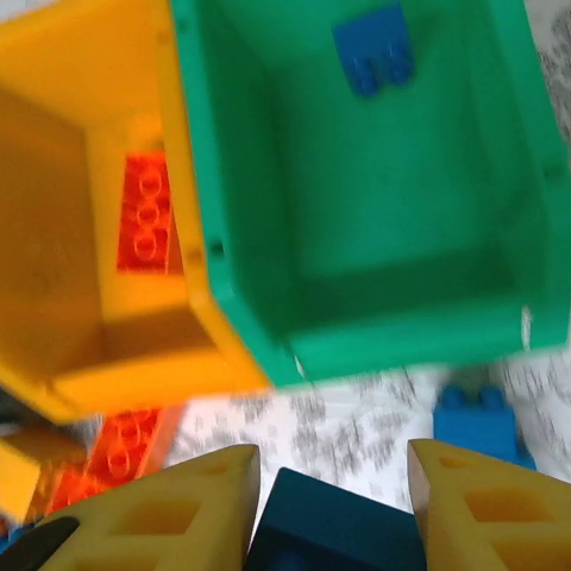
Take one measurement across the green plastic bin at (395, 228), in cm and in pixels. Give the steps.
Physical size ≈ 12.1 cm
Opposite edges: (199, 196), (566, 152)
Size in pixels = √((566 − 199)² + (196 − 152)²) = 370 px
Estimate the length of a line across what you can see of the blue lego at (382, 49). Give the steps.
Physical size ≈ 3.2 cm
Opposite edges: (341, 64), (410, 40)
Size in pixels = √((410 − 341)² + (64 − 40)²) = 73 px
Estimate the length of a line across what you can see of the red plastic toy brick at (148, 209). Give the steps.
Physical size ≈ 6.1 cm
Opposite edges: (148, 154), (148, 271)
Size in pixels = 271 − 154 = 117 px
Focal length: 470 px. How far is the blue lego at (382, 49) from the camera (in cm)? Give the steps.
Distance from the camera = focal length × physical size ÷ size in pixels = 470 × 3.2 ÷ 73 = 20.6 cm
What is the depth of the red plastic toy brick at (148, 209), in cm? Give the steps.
Distance from the camera = focal length × physical size ÷ size in pixels = 470 × 6.1 ÷ 117 = 24.5 cm
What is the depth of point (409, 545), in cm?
7.5
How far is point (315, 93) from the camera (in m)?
0.238
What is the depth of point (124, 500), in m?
0.068
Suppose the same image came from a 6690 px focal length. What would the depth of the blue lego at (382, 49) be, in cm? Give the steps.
Distance from the camera = focal length × physical size ÷ size in pixels = 6690 × 3.2 ÷ 73 = 293.3 cm
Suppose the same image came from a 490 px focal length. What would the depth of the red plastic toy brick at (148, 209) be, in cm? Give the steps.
Distance from the camera = focal length × physical size ÷ size in pixels = 490 × 6.1 ÷ 117 = 25.5 cm
